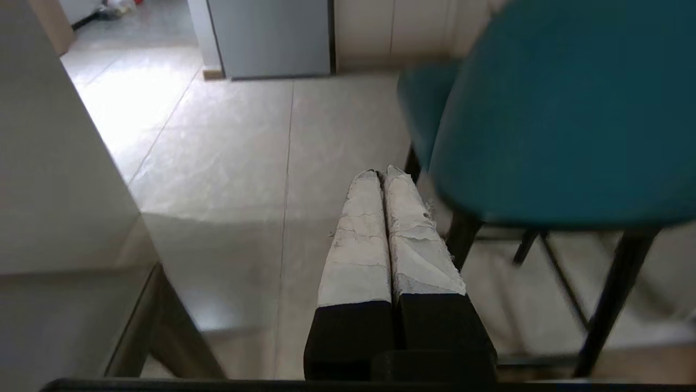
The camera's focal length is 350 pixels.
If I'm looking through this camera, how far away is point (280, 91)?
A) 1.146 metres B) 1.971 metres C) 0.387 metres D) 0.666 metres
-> B
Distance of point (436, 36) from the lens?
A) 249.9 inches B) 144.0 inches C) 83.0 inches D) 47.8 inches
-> C
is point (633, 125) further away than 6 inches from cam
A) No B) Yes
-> B
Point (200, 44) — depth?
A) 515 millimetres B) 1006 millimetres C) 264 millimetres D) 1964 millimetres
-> D
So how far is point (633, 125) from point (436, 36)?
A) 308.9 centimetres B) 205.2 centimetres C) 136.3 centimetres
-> B
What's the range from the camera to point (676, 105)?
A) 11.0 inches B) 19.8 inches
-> A
